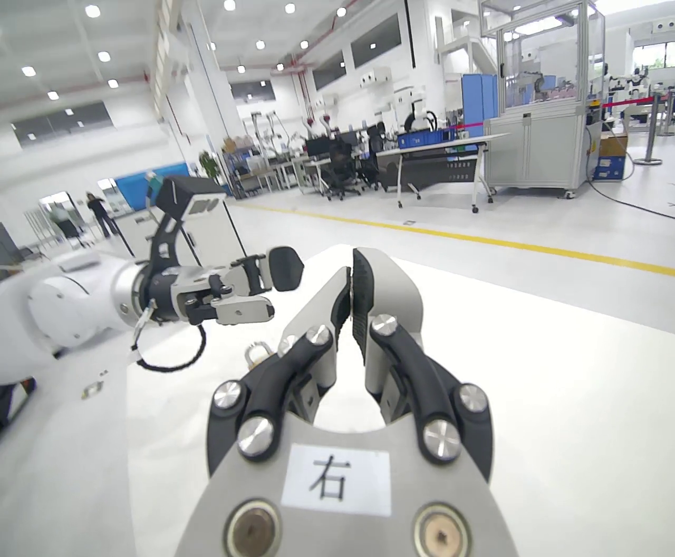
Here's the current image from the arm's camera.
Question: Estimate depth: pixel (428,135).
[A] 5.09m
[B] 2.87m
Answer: B

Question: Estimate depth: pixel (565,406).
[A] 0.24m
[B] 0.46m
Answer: A

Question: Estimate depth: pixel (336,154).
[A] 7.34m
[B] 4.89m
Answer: B

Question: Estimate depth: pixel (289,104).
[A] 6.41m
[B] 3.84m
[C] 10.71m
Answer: A

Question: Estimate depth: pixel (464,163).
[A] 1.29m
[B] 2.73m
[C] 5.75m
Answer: B

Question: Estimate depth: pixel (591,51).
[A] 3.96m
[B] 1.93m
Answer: B

